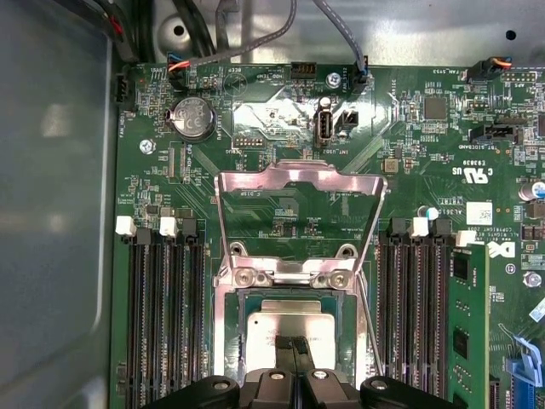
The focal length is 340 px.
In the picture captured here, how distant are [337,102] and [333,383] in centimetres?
12.7

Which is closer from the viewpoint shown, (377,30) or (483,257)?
(483,257)

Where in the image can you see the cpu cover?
[299,180]

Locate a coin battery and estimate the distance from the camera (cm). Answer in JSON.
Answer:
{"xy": [194, 116], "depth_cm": 16.6}

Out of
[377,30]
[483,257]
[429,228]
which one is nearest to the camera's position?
[483,257]

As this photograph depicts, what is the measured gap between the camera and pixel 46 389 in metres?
0.129

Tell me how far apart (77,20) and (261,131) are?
0.302ft

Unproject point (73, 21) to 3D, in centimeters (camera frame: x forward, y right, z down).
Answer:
(13.9, -8.3, -7.8)

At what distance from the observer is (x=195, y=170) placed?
6.70 inches

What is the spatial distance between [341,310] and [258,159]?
84 millimetres

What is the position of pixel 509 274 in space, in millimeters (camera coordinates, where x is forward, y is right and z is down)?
(167, 119, 33)

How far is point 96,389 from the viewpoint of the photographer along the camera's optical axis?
0.162m

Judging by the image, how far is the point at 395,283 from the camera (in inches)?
6.47

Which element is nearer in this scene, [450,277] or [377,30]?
[450,277]

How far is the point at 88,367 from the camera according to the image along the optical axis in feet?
0.512

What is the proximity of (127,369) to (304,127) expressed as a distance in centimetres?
15.0

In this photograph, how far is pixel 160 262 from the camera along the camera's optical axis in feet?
0.547

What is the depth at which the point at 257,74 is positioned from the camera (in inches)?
6.74

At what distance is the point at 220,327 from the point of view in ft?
0.546
